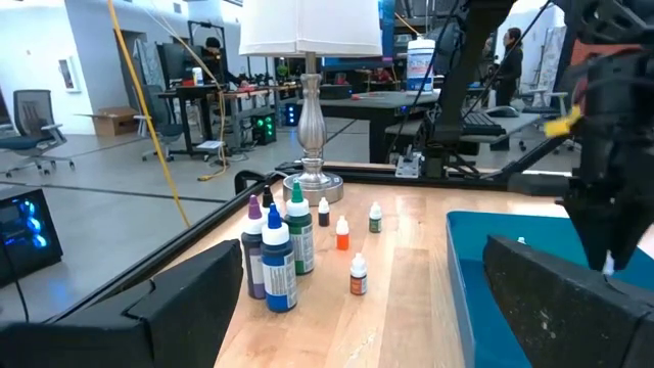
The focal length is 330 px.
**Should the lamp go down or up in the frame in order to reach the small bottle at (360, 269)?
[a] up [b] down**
[b]

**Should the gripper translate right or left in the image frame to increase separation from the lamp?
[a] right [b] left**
[a]

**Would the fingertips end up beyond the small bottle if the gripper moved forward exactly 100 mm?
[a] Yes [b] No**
[b]

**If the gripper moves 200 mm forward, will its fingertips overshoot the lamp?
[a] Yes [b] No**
[b]

